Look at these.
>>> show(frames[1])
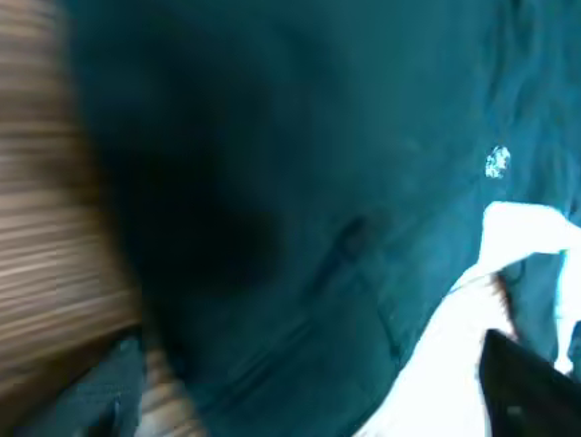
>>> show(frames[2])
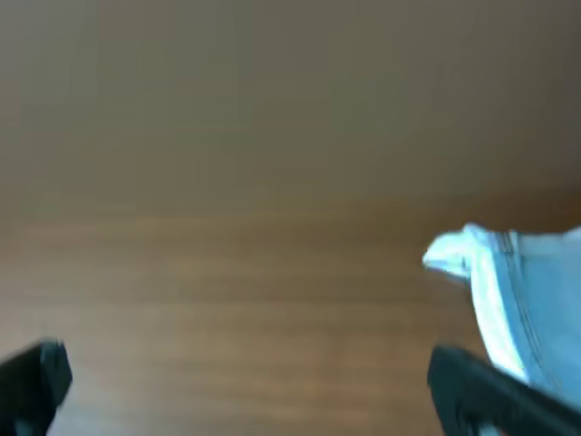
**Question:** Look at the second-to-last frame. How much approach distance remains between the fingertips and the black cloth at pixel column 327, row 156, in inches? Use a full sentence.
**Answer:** The approach depth from the fingertips to the black cloth at pixel column 327, row 156 is about 2.3 inches.

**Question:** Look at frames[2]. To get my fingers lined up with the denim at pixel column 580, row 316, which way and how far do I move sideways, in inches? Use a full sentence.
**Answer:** The horizontal offset in the image from the tool tip to the denim at pixel column 580, row 316 is 12.0 inches right.

